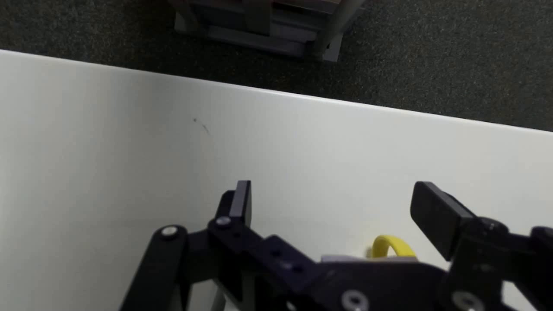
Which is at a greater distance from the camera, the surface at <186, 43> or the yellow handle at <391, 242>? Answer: The surface at <186, 43> is further away.
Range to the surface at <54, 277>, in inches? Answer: Roughly 11.8 inches from the viewpoint.
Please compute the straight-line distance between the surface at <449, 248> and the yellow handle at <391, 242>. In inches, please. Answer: approx 5.8 inches
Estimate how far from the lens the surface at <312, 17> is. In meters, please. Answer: Roughly 0.909 meters.
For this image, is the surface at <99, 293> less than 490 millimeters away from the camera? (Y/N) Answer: Y.
